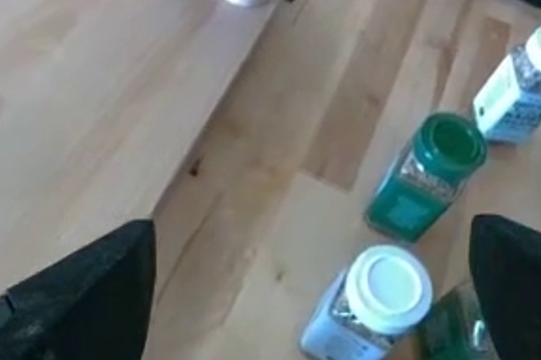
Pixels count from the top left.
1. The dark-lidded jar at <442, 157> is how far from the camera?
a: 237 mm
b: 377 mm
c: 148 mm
b
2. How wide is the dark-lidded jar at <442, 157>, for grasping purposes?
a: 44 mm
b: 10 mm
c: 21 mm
a
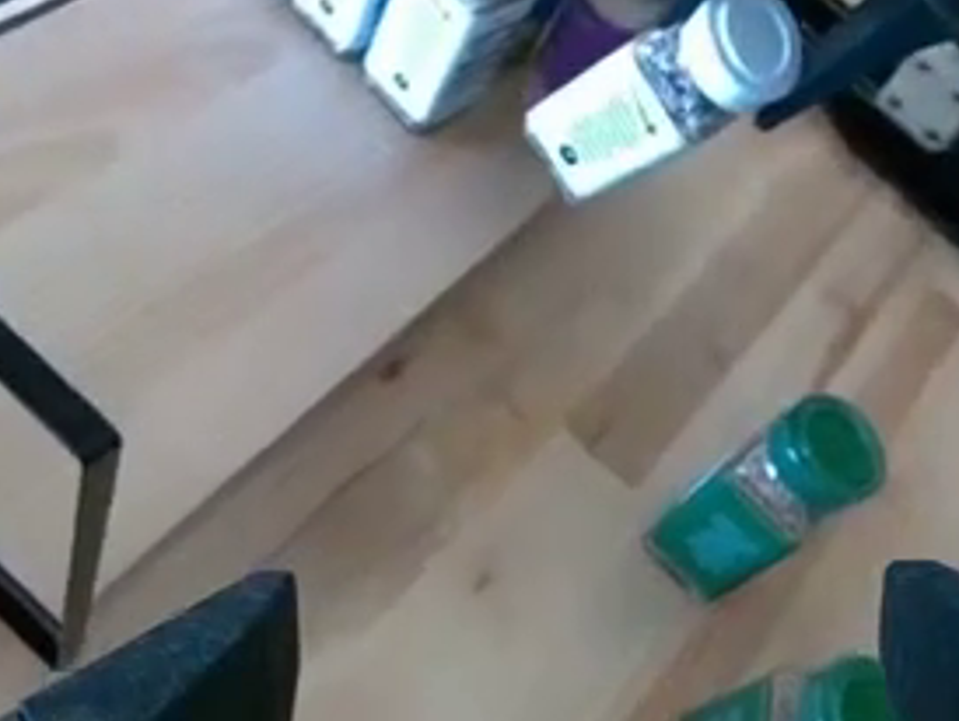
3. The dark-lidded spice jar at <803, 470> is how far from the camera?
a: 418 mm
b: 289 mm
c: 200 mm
a
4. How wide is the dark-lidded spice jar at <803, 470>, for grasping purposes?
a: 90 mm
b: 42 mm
b
